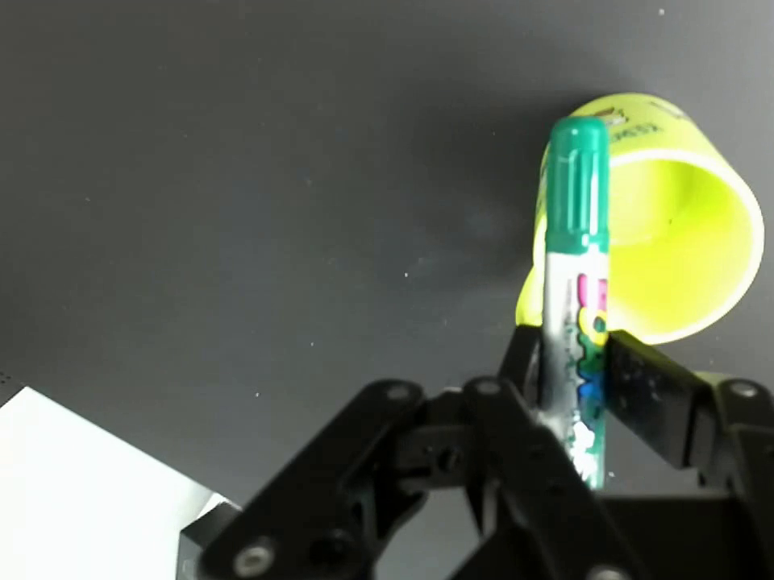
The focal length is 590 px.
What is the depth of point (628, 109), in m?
0.264
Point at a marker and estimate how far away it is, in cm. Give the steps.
Position in the image: (577, 155)
Edge pixels: (543, 301), (605, 303)
Apparent size = √((605 − 543)² + (303 − 301)²) = 62 px
True size ≈ 1.6 cm
Distance from the camera = focal length × true size / apparent size = 590 × 1.6 / 62 = 15.2 cm
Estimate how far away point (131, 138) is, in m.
0.336
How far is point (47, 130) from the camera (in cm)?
34.0
